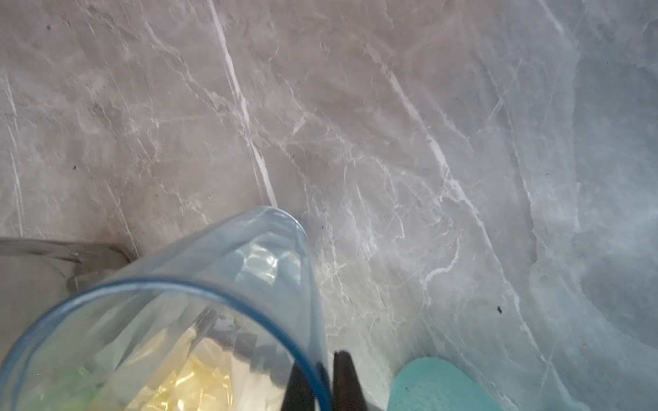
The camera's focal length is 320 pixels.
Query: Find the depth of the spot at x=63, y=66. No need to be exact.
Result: I'd estimate 28 cm.
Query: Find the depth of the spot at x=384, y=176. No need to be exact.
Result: I'd estimate 24 cm.
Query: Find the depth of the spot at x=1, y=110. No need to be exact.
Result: I'd estimate 28 cm.
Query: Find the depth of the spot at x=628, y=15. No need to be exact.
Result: I'd estimate 22 cm.
